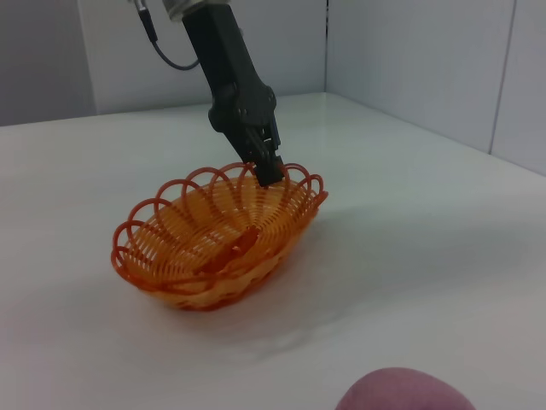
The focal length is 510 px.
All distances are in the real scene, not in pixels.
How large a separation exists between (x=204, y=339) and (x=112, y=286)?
94 mm

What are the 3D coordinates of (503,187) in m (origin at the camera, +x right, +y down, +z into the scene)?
(0.228, -0.019, 0.528)

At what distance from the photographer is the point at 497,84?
1.923 feet

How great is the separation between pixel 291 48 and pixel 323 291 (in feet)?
2.069

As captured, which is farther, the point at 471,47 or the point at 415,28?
the point at 415,28

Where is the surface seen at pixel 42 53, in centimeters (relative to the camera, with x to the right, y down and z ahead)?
(-35.0, -22.6, 77.2)

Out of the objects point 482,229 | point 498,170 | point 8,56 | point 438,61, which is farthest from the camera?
point 8,56

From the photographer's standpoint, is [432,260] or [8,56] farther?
[8,56]

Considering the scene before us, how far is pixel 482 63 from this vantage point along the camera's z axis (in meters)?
0.601

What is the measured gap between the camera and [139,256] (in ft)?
1.199

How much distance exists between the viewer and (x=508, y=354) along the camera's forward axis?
303 millimetres

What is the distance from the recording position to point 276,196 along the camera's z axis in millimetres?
439

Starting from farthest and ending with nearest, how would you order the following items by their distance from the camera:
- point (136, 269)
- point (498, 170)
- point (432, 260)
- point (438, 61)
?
point (438, 61)
point (498, 170)
point (432, 260)
point (136, 269)

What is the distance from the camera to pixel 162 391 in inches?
11.00

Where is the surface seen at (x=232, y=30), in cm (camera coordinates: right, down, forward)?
(-3.4, -12.8, 37.8)

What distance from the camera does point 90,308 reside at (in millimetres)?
347

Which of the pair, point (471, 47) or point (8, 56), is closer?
point (471, 47)

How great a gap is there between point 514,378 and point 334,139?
17.30 inches

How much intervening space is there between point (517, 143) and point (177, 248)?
399mm

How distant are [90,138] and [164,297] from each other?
1.411ft

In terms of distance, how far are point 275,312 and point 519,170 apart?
370mm

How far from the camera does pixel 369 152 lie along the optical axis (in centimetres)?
63.3

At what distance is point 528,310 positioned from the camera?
34.2 centimetres
